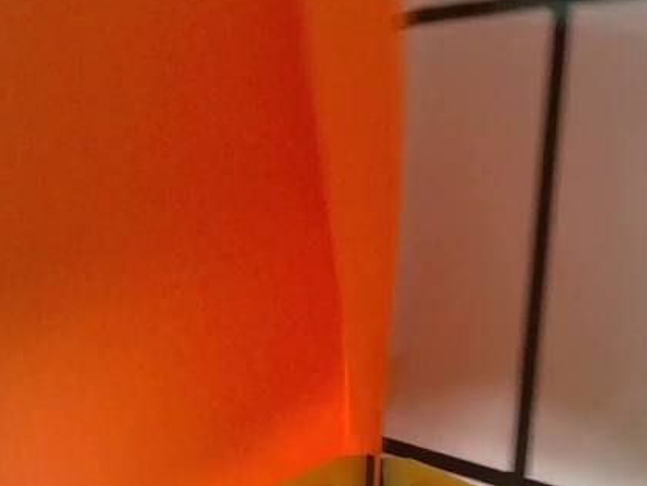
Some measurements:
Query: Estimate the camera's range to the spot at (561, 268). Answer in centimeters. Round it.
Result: 12 cm.
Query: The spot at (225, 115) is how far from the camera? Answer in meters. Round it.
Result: 0.14 m or so.
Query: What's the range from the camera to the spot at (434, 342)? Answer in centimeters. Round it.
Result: It's 14 cm away.
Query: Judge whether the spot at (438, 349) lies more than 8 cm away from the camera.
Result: yes
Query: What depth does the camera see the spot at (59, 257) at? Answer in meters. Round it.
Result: The depth is 0.14 m.
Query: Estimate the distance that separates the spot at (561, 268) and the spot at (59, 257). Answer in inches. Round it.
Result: Roughly 4 in in a straight line.
